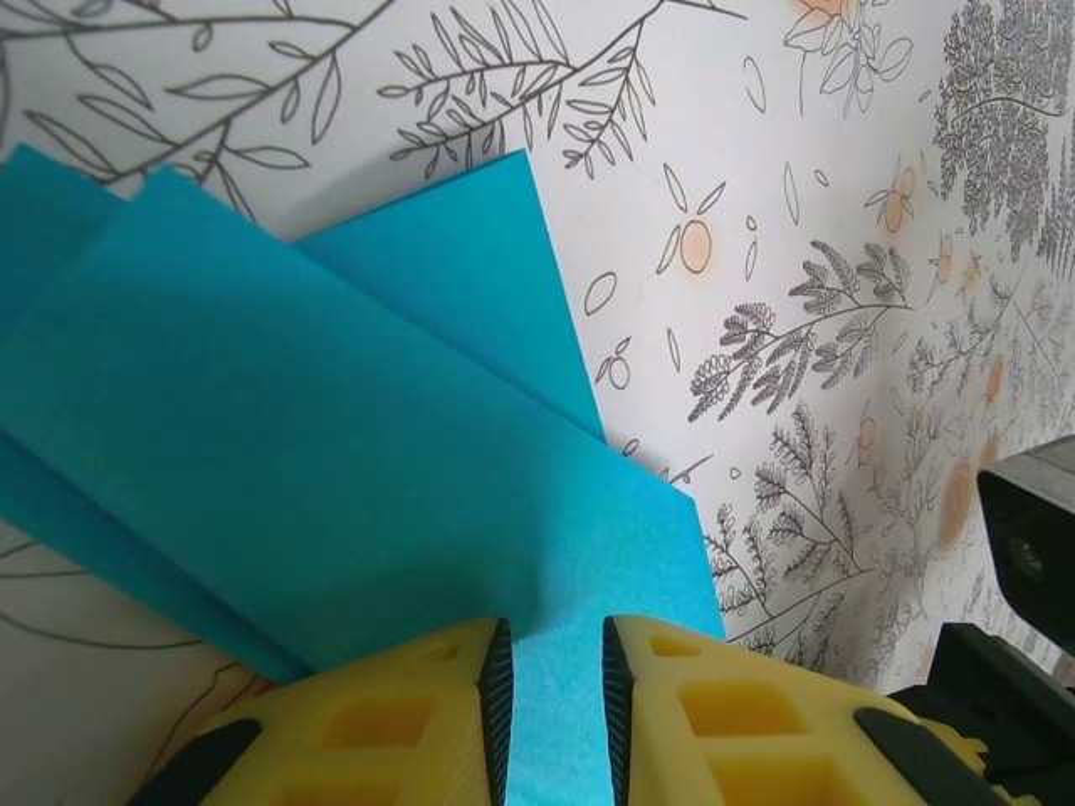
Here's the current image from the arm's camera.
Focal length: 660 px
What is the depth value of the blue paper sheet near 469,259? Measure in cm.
It's about 8.1 centimeters away.

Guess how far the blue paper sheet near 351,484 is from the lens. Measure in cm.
Looks like 7.4 centimeters.

